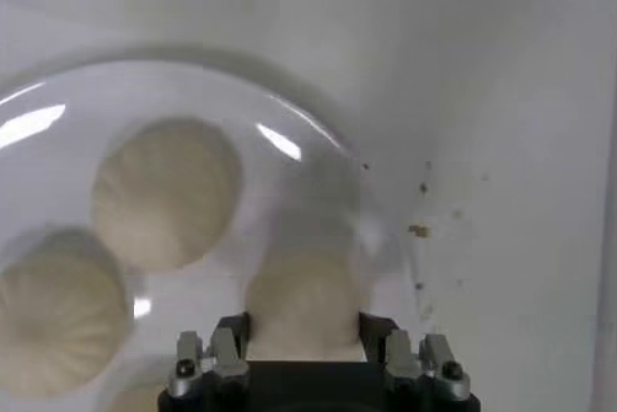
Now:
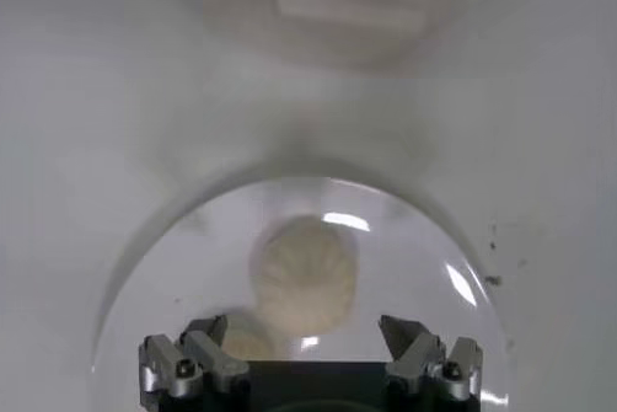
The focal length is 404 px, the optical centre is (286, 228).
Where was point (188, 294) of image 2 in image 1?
[14, 208]
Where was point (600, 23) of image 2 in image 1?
out of view
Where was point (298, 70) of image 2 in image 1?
out of view
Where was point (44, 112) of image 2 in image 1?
out of view
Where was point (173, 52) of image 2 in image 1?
out of view
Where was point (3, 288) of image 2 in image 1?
out of view
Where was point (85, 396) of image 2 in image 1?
out of view
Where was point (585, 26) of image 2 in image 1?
out of view
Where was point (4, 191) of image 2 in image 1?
out of view
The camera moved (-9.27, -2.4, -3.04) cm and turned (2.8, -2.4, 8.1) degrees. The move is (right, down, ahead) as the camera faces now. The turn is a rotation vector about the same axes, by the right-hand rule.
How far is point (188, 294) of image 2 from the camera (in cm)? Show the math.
Match in image 1: (14, 208)
Lens distortion: small
With the camera's turn undone = (14, 208) rotated by (-2.8, 2.4, -8.1) degrees = (39, 264)
Parallax in x = 39 - 188 = -149 px
Pixels from centre = 39 - 286 = -247 px
Depth = (focal length · move right - pixels from centre · move ahead) / parallax = (404 · (-9.27) - (-247) · (-3.04)) / (-149) = (-3745.08 - 750.88) / (-149) = -4495.96 / (-149) = 30.2 cm
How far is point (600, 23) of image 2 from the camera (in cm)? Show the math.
Match in image 1: out of view, so can't triangulate
Depth ≈ 36.2 cm
